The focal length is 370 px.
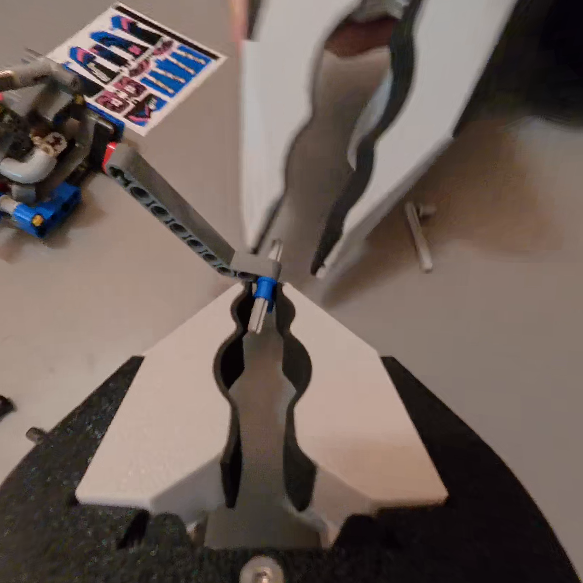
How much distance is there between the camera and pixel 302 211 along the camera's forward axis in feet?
0.645

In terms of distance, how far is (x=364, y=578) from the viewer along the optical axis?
0.156 feet

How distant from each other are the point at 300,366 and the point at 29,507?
0.064 metres

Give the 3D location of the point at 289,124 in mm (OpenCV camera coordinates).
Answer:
(-1, -51, 122)

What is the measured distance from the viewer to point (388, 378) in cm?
9.0

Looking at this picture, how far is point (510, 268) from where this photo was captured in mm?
196

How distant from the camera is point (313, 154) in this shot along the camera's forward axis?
0.214 m

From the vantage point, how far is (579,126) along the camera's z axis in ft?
0.814

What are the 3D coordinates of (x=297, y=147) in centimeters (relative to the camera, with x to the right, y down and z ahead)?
(0.2, -7.9, 21.5)

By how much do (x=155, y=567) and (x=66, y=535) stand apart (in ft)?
0.059

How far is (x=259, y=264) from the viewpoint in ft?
0.444

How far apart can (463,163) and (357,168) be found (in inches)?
4.39

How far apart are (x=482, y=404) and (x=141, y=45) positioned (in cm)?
27.5

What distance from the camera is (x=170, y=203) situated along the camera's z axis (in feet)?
0.370

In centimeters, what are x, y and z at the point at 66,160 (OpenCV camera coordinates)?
(-10.9, -6.2, 17.8)

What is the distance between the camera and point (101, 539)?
0.052 meters
